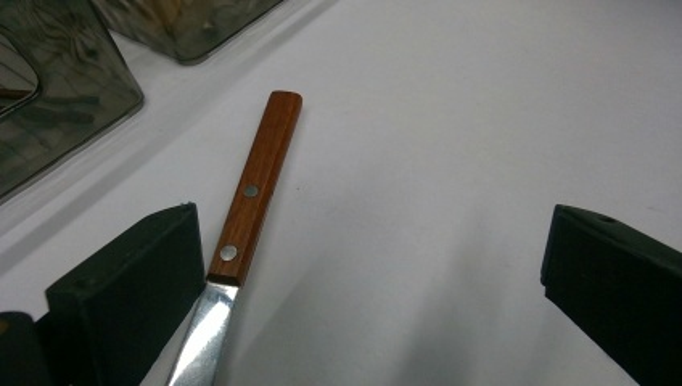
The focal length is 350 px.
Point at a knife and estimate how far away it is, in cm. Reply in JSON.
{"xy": [197, 361], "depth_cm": 11.2}
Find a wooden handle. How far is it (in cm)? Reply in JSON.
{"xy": [229, 269], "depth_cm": 12.3}
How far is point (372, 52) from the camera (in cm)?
20.9
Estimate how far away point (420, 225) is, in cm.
14.3
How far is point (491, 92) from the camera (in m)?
0.190
